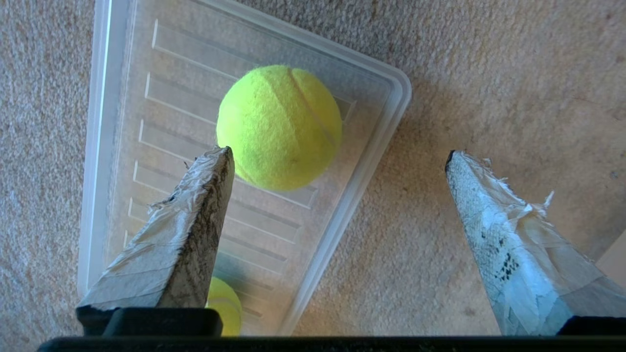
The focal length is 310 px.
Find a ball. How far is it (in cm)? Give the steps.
Pixel: (279, 127)
Endpoints: (238, 80), (320, 175)
Span in the image = √((320 − 238)² + (175 − 80)²) = 125 px
True span ≈ 6.1 cm
Distance = focal length × true span ÷ span in the image = 310 × 6.1 ÷ 125 = 15.1 cm
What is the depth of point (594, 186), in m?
0.194
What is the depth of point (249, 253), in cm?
24.8
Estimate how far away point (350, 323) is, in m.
0.261
